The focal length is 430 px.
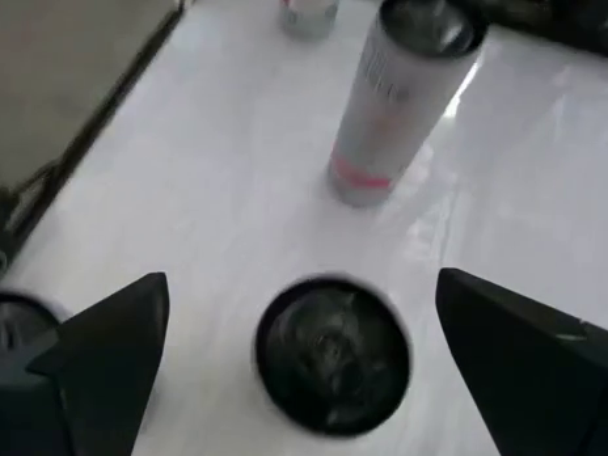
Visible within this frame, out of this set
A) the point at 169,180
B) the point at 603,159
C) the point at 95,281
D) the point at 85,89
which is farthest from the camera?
the point at 85,89

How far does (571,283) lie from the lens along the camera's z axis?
34.4cm

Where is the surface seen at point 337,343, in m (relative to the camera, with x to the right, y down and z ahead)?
(0.011, 0.040, 0.150)

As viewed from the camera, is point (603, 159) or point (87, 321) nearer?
point (87, 321)

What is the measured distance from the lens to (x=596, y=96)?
42.8 cm

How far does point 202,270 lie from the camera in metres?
0.315

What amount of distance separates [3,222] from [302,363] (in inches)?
10.13

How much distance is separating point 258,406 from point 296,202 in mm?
155

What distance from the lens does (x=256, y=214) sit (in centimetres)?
33.8

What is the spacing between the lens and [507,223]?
0.360 m

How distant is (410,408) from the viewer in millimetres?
294

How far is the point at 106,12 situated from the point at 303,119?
151.8 cm

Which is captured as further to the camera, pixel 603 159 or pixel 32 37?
pixel 32 37

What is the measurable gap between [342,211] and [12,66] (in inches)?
60.90

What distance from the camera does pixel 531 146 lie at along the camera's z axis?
0.395 meters

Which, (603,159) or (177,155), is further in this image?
(603,159)

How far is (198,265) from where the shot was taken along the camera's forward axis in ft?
1.037

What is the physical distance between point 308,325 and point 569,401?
88mm

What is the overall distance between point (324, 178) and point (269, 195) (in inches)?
1.92

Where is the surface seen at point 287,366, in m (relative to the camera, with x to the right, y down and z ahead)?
(-0.006, 0.047, 0.146)

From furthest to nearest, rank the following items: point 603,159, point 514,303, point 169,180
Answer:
point 603,159 → point 169,180 → point 514,303

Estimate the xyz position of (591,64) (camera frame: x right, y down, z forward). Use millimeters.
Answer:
(279, -160, 445)

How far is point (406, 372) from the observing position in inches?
5.83
